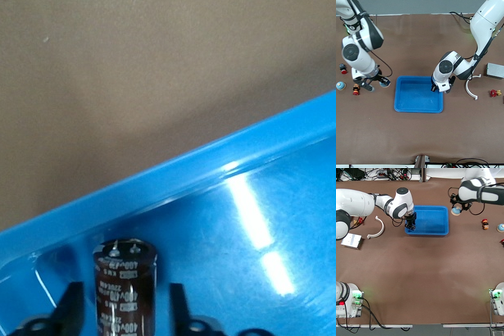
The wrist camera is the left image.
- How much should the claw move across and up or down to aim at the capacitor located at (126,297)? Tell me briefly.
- Move 0.2 cm right and 2.0 cm up to align with the capacitor located at (126,297).
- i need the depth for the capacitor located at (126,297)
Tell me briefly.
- Somewhere near 13.5 cm.
